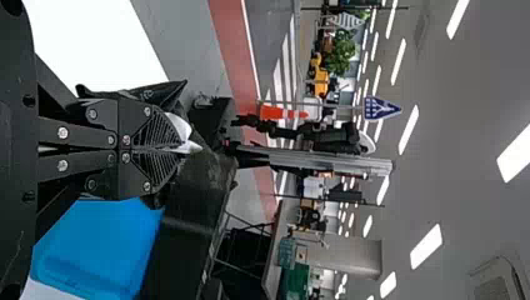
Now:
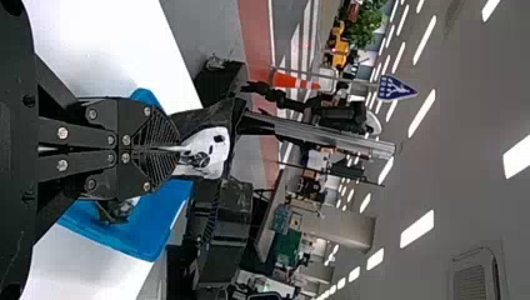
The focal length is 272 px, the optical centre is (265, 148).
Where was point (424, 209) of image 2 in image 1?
[429, 224]
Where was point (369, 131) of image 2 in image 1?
[363, 151]
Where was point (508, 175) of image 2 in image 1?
[506, 179]
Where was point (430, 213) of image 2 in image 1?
[436, 227]
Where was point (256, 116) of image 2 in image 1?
[249, 149]
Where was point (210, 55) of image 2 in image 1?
[197, 94]
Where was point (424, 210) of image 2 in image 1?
[429, 225]
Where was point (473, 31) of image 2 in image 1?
[443, 49]
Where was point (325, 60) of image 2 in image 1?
[308, 90]
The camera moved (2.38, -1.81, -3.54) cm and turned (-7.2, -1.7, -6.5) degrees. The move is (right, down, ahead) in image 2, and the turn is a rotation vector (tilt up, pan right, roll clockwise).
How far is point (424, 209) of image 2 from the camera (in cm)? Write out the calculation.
Match in image 1: (429, 224)
Lens distortion: small
Without the rotation = (429, 224) rotated by (7.2, 1.7, 6.5) degrees = (427, 207)
Disparity in x = 427 − 424 = 3 px, too small to triangulate
Depth ≈ 414.9 cm
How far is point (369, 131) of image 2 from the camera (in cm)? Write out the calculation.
Match in image 1: (363, 151)
Lens distortion: small
Without the rotation = (363, 151) rotated by (7.2, 1.7, 6.5) degrees = (374, 128)
Disparity in x = 374 − 369 = 5 px, too small to triangulate
Depth ≈ 201.7 cm
